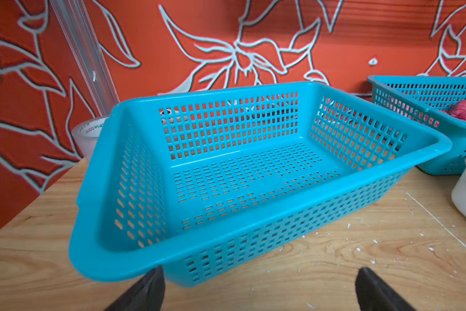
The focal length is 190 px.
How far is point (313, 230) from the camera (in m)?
0.23
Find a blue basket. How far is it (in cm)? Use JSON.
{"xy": [218, 173], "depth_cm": 31.6}
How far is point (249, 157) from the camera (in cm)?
35.3
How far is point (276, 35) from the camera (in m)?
0.41
